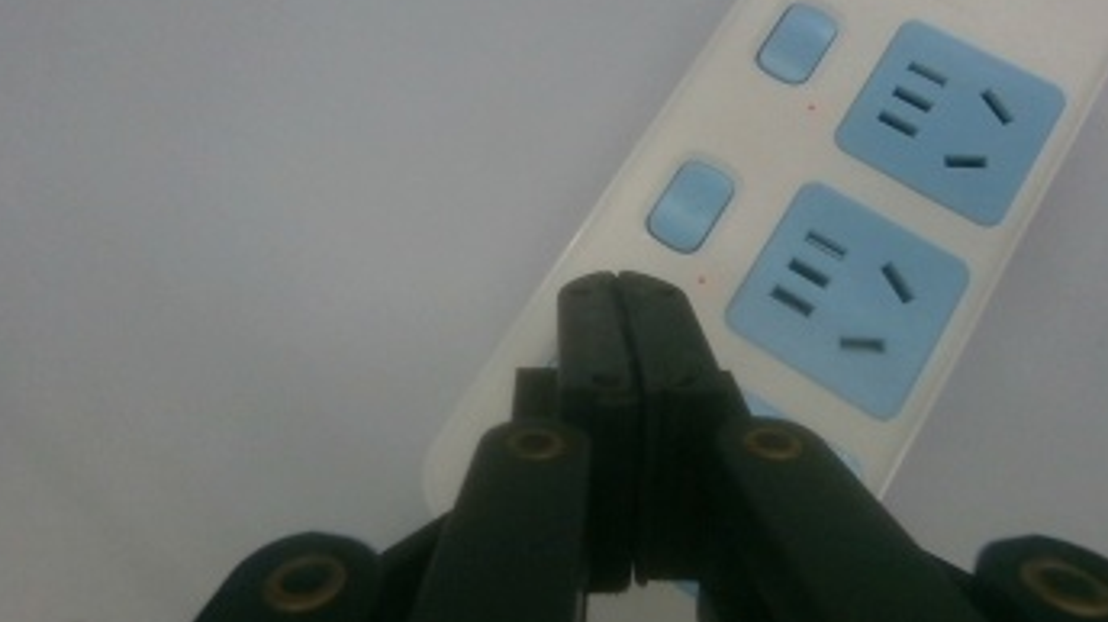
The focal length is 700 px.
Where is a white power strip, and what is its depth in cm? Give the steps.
Location: (826, 191)
Edge pixels: (639, 146), (953, 361)
Apparent size = sqrt((953 - 639)**2 + (361 - 146)**2) = 381 px
Physical size ~ 7.0 cm
Depth = focal length * physical size / apparent size = 700 * 7.0 / 381 = 12.9 cm
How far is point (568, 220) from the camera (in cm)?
16.8
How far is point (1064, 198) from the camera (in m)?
0.164
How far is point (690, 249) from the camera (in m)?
0.134
